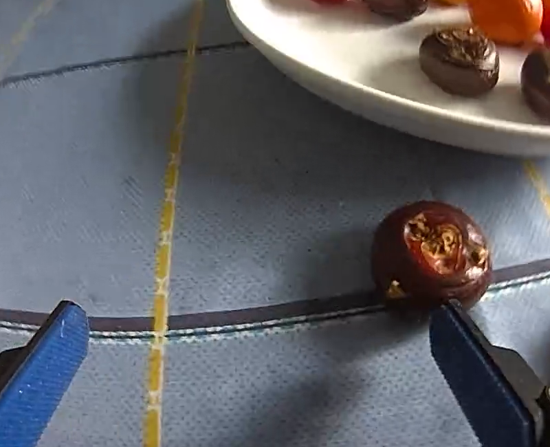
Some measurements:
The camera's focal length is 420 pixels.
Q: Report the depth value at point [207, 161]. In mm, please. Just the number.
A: 179
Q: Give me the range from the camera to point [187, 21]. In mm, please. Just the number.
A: 255
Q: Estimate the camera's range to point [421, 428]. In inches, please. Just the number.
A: 4.4
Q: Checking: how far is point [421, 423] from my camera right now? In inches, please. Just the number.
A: 4.4
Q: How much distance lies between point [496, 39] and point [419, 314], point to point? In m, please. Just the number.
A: 0.171
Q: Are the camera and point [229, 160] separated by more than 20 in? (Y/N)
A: N.
